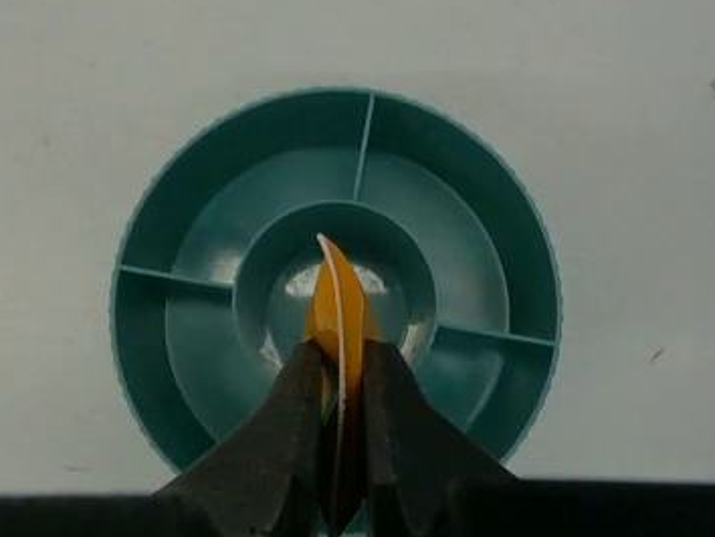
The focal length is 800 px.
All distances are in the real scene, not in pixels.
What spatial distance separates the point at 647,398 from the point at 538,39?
0.171m

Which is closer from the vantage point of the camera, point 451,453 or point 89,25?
point 451,453

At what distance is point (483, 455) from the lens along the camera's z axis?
0.093 meters

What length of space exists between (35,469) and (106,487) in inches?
1.25

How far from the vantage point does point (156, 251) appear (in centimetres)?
29.5

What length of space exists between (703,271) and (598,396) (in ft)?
0.246

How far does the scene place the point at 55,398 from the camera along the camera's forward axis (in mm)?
345

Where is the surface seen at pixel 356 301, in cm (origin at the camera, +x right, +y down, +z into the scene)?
(0.0, 0.5, 13.3)

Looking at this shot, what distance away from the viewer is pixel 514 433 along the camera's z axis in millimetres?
262

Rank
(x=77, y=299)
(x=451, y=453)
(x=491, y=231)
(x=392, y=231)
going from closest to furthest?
(x=451, y=453) → (x=392, y=231) → (x=491, y=231) → (x=77, y=299)

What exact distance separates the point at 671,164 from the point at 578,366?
103 mm

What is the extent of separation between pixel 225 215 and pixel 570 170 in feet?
0.517

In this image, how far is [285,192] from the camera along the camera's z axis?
0.333m

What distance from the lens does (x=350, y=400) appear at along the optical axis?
0.123 m

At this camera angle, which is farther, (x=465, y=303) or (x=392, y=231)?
(x=465, y=303)

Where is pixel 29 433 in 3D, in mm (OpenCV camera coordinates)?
(-142, 71, 344)

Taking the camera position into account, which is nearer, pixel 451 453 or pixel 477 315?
pixel 451 453

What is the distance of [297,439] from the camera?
9.7cm

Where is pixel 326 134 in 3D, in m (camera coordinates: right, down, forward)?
(-0.012, -0.053, 0.309)

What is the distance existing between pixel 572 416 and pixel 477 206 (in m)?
0.105

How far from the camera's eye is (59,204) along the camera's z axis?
355 millimetres

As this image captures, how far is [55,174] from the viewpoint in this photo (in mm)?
356

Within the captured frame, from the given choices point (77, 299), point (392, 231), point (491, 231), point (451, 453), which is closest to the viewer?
point (451, 453)
